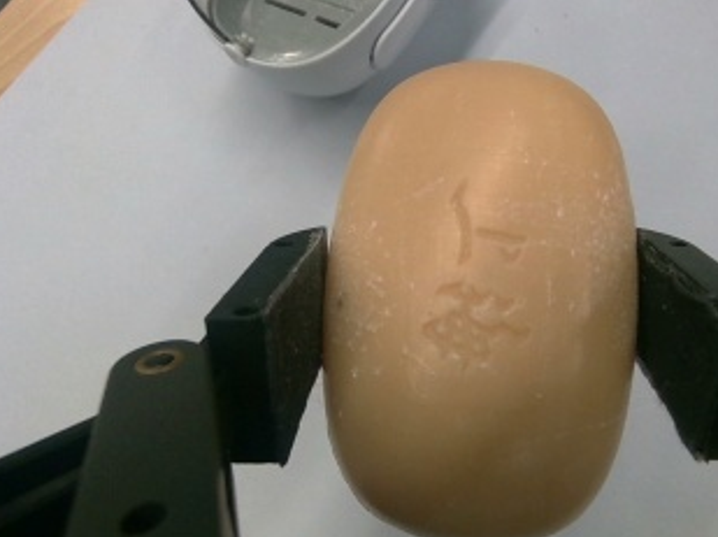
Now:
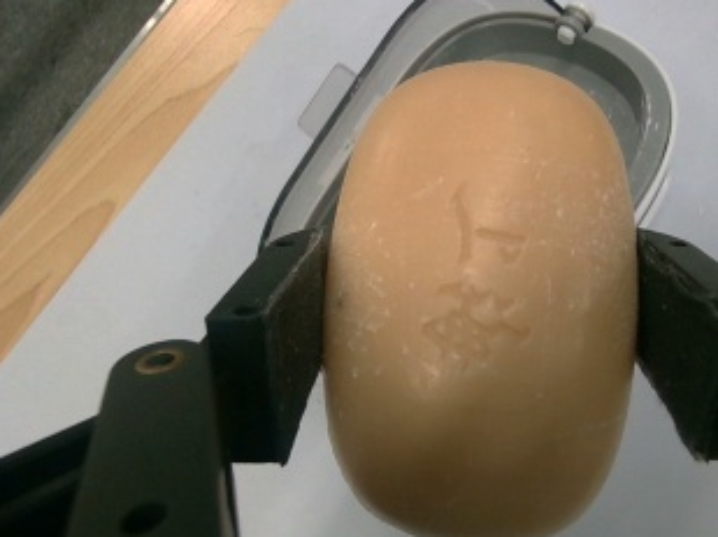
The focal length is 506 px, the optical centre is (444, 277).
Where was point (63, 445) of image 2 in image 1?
on the gripper
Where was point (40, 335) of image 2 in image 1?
[4, 107]
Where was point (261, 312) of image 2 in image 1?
on the gripper
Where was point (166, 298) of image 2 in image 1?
[113, 73]
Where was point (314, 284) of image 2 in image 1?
on the gripper
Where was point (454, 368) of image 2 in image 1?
moved
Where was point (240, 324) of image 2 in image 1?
on the gripper
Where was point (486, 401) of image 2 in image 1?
moved
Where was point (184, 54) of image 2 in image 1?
out of view
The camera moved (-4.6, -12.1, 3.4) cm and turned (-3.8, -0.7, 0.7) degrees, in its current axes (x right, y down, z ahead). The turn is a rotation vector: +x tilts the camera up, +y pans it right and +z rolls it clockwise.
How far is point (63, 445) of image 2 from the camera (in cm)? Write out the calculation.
In image 1: it moves with the camera, so can't triangulate
Depth ~ 6.7 cm
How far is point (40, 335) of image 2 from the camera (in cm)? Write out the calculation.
In image 1: (4, 107)
Lens distortion: small
Corrected for the turn = (4, 107) rotated by (3.8, 0.7, -0.7) degrees = (2, 76)
Disparity in y = 76 - 335 = -259 px
Pixels from centre = 76 - 277 = -201 px
Depth = (focal length * move down - pixels from centre * move ahead) / disparity = (506 * (-12.1) - (-201) * 3.4) / (-259) = (-6122.6 - (-683.4)) / (-259) = -5439.2 / (-259) = 21.0 cm
